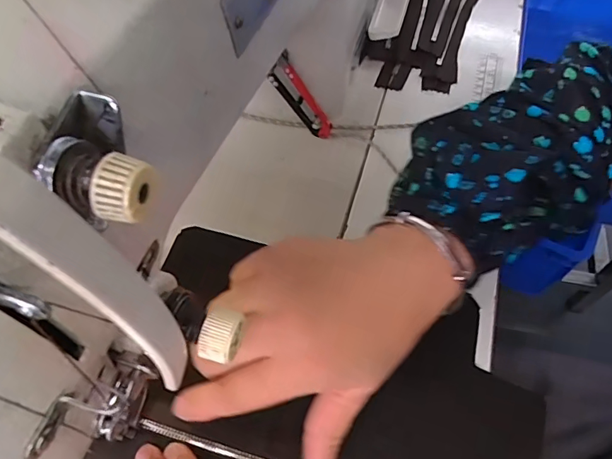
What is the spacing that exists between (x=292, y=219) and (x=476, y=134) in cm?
14.1

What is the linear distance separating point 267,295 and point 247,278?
0.020 m

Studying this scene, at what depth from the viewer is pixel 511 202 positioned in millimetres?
254

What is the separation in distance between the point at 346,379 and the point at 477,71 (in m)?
0.331

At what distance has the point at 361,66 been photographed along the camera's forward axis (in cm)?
43.4

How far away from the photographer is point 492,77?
1.409 ft

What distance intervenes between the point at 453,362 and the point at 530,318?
881 mm

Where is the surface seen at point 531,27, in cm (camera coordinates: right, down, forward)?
(42.5, -38.1, 88.6)

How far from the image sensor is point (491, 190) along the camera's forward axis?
252mm

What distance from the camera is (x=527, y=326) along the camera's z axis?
104.8cm

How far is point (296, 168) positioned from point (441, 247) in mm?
161

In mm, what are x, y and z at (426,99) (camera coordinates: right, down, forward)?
(106, -115, 416)

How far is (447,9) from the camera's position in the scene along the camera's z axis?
471 millimetres

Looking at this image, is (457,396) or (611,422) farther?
(611,422)

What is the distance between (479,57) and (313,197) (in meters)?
0.221

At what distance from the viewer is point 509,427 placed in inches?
10.99

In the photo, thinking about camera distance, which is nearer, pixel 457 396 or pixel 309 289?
pixel 309 289

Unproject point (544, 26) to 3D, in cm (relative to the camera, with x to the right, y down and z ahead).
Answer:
(44.8, -38.2, 88.2)

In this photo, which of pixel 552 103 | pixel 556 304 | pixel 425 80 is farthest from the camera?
pixel 556 304

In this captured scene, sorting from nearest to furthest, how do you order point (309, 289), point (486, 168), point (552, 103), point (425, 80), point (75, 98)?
1. point (75, 98)
2. point (309, 289)
3. point (486, 168)
4. point (552, 103)
5. point (425, 80)

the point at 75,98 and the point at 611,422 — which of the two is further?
the point at 611,422

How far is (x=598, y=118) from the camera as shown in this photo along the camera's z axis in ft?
0.953

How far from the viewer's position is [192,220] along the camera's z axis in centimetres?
34.3
